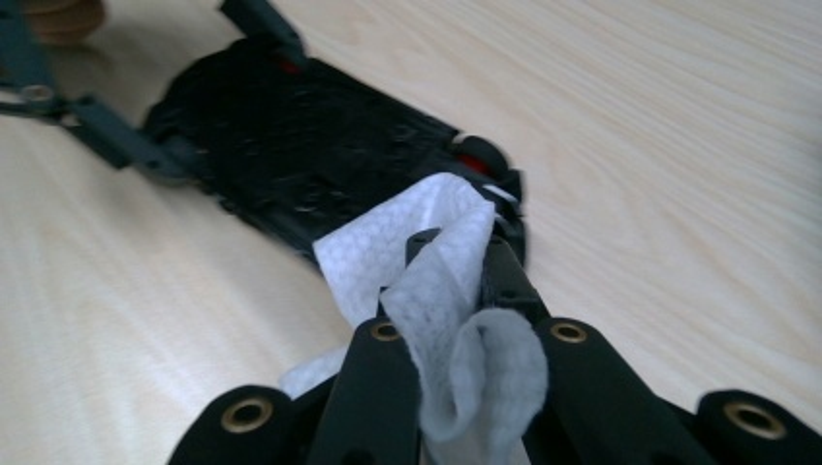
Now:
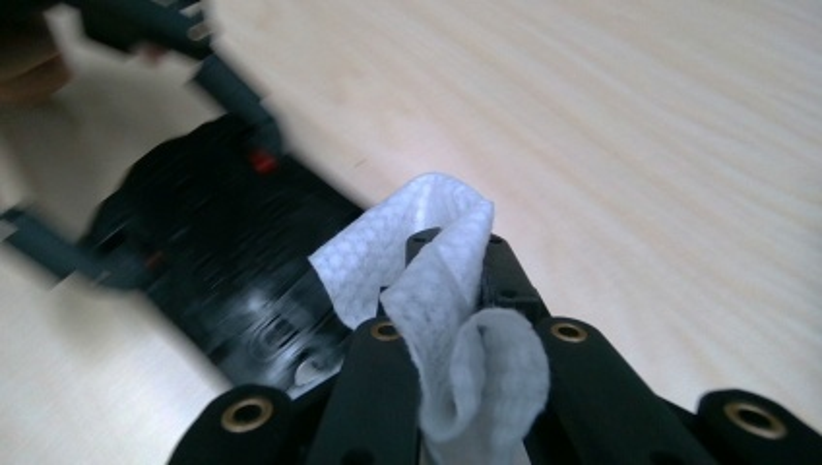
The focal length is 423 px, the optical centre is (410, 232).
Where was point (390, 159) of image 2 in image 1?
[403, 87]
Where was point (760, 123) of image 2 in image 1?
[744, 48]
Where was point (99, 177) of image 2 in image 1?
[139, 109]
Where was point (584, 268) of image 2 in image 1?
[585, 168]
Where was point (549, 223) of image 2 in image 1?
[552, 134]
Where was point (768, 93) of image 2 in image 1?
[751, 25]
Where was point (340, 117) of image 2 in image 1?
[354, 55]
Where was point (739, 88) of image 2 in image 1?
[723, 21]
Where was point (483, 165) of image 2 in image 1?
[489, 90]
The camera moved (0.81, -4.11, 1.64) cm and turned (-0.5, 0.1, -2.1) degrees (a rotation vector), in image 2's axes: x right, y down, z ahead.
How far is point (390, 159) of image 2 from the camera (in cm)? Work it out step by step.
Same point in image 1: (403, 87)
Lens distortion: small
Without the rotation = (403, 87) rotated by (0.5, -0.1, 2.1) degrees = (408, 83)
Shift in y = 83 - 159 = -76 px
Pixels from centre = 83 - 232 = -149 px
Depth = (focal length · move down - pixels from centre · move ahead) / shift = (423 · (-4.11) - (-149) · 1.64) / (-76) = (-1738.53 - (-244.36)) / (-76) = -1494.17 / (-76) = 19.7 cm
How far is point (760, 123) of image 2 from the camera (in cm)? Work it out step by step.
Same point in image 1: (744, 48)
Lens distortion: small
Without the rotation = (744, 48) rotated by (0.5, -0.1, 2.1) degrees = (751, 56)
Shift in y = 56 - 123 = -67 px
Pixels from centre = 56 - 232 = -176 px
Depth = (focal length · move down - pixels from centre · move ahead) / shift = (423 · (-4.11) - (-176) · 1.64) / (-67) = (-1738.53 - (-288.64)) / (-67) = -1449.89 / (-67) = 21.6 cm
